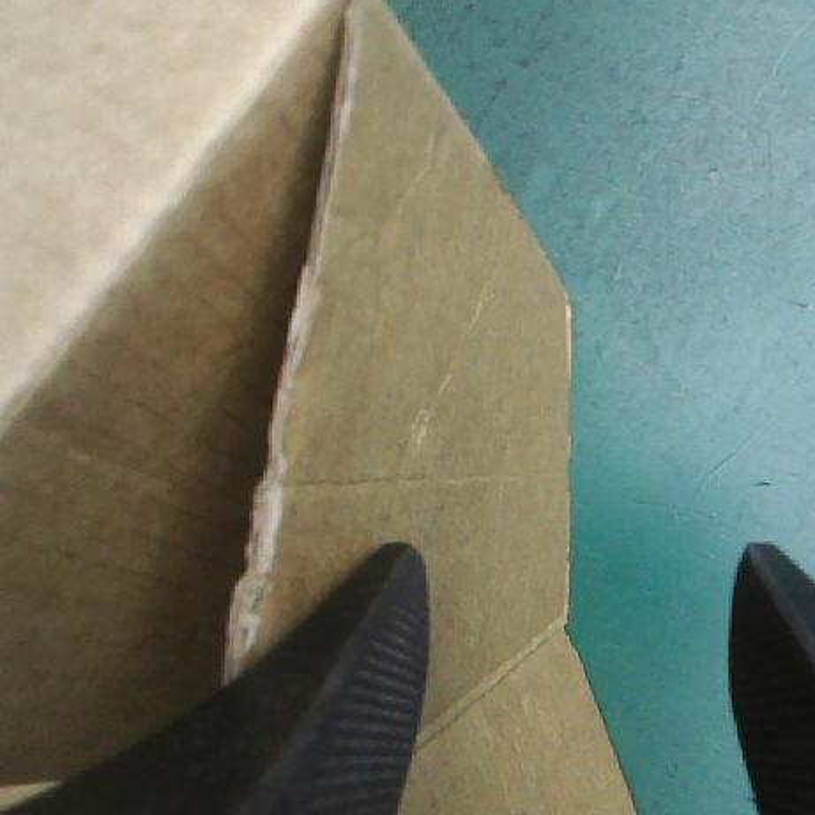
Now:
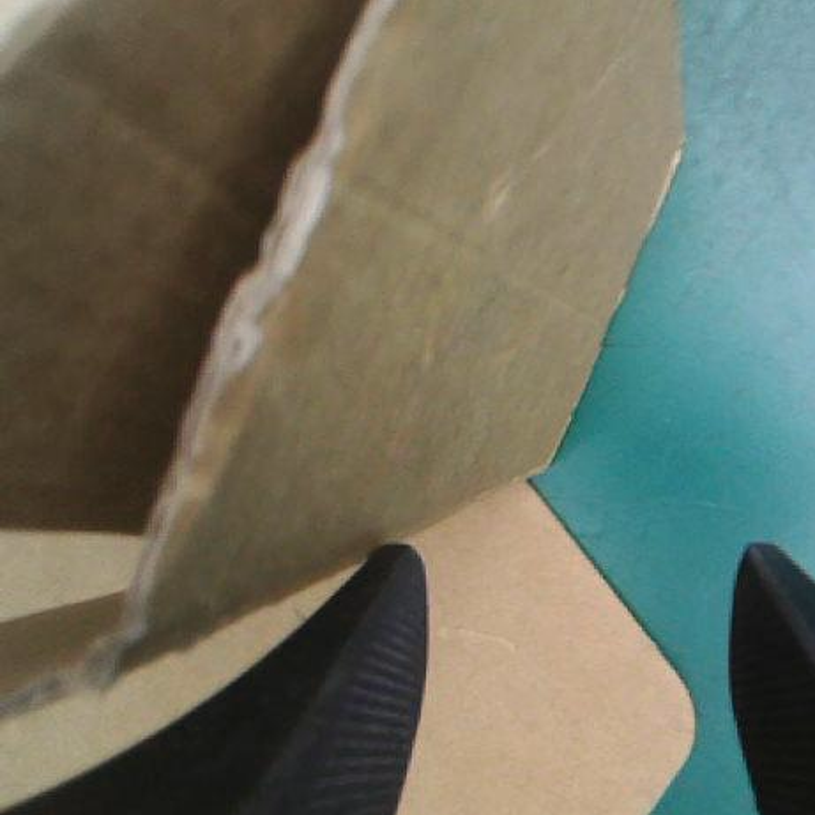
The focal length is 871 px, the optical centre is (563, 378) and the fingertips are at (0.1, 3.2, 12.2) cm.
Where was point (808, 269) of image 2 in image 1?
[682, 421]
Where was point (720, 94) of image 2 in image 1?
[594, 277]
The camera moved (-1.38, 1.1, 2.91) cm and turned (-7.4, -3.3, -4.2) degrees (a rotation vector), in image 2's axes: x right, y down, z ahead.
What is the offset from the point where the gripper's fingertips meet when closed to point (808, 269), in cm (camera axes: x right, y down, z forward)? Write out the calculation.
Match in image 1: (682, 421)
Lens distortion: small
Corrected for the turn = (682, 421) rotated by (7.4, 3.3, 4.2) degrees = (734, 319)
Shift in x = 734 - 808 = -74 px
Pixels from centre = 734 - 563 = 171 px
Depth = (focal length · move right - pixels from centre · move ahead) / shift = (871 · (-1.38) - 171 · 2.91) / (-74) = (-1201.98 - 497.61) / (-74) = -1699.59 / (-74) = 23.0 cm
Right of the camera = (x - centre x) · depth / focal length = (808 - 563) · 23.0 / 871 = 6.5 cm
Down from the camera = (y - centre y) · depth / focal length = (269 - 378) · 23.0 / 871 = -2.9 cm
From the fingertips = (right, down, depth) - fingertips = (6.5, -2.9, 23.0) - (0.1, 3.2, 12.2) = (6.4, -6.1, 10.8) cm
Would the fingertips close on that exact spot? no
